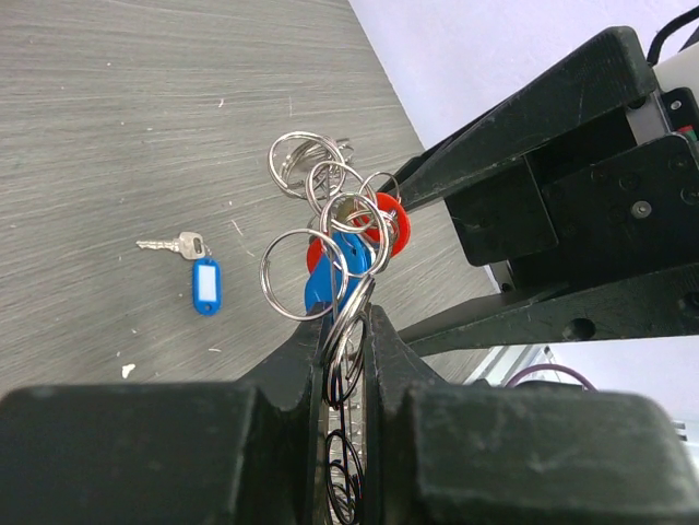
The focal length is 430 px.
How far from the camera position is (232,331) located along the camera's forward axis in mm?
356

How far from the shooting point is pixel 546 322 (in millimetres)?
148

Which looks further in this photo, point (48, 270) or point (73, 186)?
point (73, 186)

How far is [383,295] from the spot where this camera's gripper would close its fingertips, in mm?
347

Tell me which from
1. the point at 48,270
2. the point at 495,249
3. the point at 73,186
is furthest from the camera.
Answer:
the point at 73,186

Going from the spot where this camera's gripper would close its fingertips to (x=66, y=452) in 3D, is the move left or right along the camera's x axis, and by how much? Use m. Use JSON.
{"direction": "left", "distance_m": 0.019}

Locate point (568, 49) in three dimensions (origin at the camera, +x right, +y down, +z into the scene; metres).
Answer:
(0.290, -0.284, 0.562)

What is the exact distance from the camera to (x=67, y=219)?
0.992 ft

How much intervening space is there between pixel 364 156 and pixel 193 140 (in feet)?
0.763

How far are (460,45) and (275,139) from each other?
36.1cm

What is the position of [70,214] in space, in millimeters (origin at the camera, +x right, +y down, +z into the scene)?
(-201, -36, 305)

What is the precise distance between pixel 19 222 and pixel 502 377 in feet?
1.843

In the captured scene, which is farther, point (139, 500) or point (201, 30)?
point (201, 30)

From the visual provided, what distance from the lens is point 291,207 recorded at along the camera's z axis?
1.463 ft

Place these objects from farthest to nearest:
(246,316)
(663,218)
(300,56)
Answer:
(300,56), (246,316), (663,218)

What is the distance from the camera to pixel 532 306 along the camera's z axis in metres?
0.148

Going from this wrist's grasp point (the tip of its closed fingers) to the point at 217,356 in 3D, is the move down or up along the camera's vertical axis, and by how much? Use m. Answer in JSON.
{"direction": "down", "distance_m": 0.056}

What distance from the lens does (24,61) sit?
0.320 meters

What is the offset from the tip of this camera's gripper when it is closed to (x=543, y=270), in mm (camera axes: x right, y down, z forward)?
(82, -14, 26)

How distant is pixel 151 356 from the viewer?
0.308 m

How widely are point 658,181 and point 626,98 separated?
0.029m

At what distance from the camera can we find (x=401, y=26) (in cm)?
68.9

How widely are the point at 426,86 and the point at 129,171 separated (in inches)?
20.03

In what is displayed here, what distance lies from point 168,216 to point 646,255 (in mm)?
329

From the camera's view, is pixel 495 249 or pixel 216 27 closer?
pixel 495 249

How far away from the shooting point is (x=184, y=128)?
0.393 metres

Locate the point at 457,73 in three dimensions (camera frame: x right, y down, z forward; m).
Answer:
(0.166, -0.294, 0.658)
